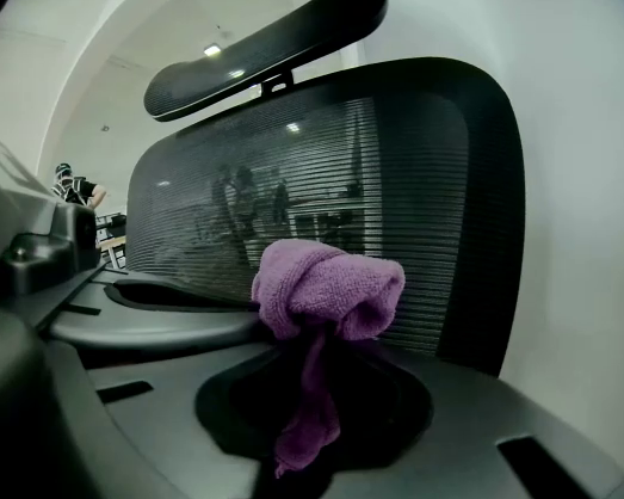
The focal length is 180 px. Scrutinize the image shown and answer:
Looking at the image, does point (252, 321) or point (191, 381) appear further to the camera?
point (252, 321)

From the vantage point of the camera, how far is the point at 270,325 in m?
0.090

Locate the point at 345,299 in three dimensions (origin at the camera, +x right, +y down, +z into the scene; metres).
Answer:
(0.016, 0.024, 0.083)

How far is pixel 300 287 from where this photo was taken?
9.0 cm

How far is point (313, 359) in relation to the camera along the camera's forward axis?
95mm

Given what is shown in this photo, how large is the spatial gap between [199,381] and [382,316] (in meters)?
0.090

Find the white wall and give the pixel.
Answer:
(610, 246)

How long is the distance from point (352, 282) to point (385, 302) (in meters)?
0.025

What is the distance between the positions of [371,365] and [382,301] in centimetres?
3.5

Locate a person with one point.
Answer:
(70, 185)

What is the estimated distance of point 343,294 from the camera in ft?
0.276

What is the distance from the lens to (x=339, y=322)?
93mm

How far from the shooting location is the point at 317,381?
0.094 m

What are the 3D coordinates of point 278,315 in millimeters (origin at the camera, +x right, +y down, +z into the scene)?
(-17, 34, 88)

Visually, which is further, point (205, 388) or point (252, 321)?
point (252, 321)

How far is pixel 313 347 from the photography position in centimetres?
9.5

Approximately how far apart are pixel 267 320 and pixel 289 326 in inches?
0.46

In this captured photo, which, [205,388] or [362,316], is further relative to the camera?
[362,316]

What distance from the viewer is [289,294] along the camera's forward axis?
0.288 ft
